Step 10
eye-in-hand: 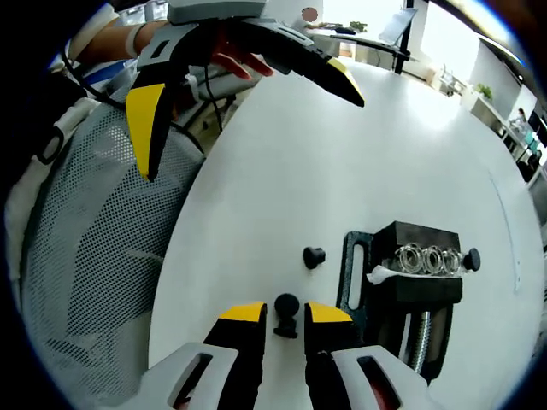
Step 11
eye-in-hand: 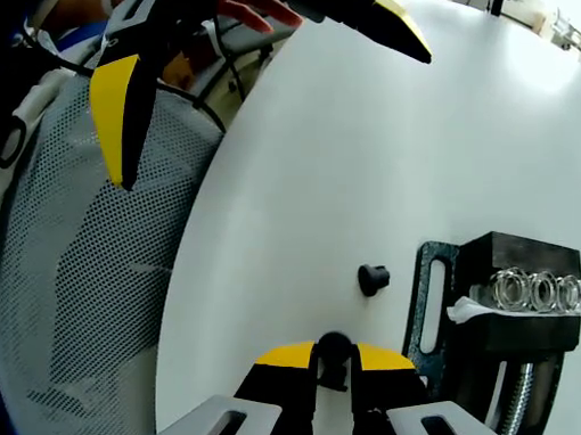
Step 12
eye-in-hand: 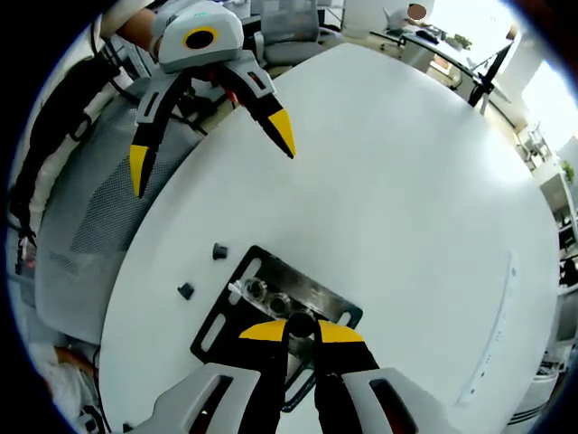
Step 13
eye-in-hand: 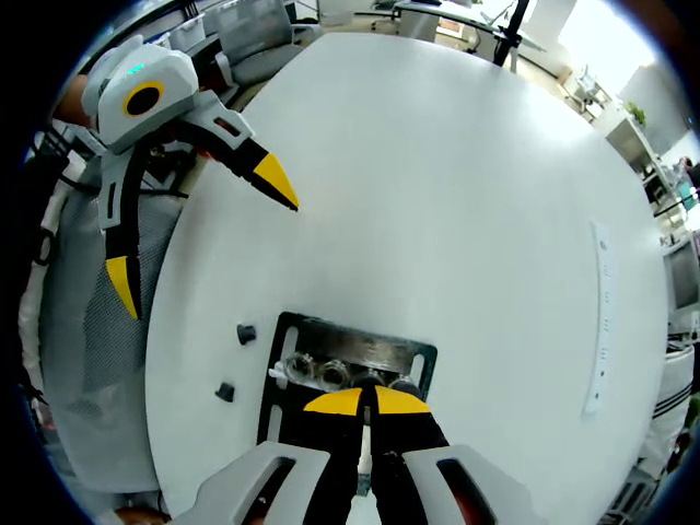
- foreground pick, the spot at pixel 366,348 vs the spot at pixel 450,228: The spot at pixel 366,348.
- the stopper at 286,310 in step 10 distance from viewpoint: 122 mm.
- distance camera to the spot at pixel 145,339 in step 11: 185 mm.
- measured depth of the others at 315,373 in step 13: 139 mm.
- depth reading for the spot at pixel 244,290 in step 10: 144 mm.
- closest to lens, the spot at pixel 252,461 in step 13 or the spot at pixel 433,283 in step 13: The spot at pixel 252,461 in step 13.
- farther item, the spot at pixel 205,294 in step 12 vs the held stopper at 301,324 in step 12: The spot at pixel 205,294 in step 12.
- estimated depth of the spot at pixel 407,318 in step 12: 181 mm.
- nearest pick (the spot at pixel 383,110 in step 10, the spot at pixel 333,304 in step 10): The spot at pixel 333,304 in step 10.
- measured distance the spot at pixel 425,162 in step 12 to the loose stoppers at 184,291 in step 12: 380 mm.
